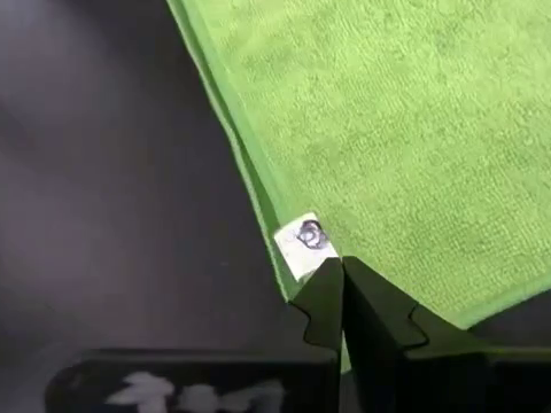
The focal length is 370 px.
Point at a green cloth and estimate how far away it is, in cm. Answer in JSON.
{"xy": [451, 122], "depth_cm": 15.0}
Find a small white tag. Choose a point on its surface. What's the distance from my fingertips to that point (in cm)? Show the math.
Where the fingertips would meet: pixel (338, 271), depth ≈ 10.9 cm
Small white tag: pixel (303, 241), depth ≈ 15.9 cm
Forward = object depth - fingertip depth = 15.9 - 10.9 = 5.0 cm
Right of the fingertips ≈ -1.0 cm
Down from the fingertips ≈ -0.4 cm
Straight-line distance = √(forward² + right² + down²) = √(5.0² + (-1.0)² + (-0.4)²) = 5.1 cm
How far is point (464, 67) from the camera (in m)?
0.151
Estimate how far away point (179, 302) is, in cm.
17.7
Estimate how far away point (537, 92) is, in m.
0.141
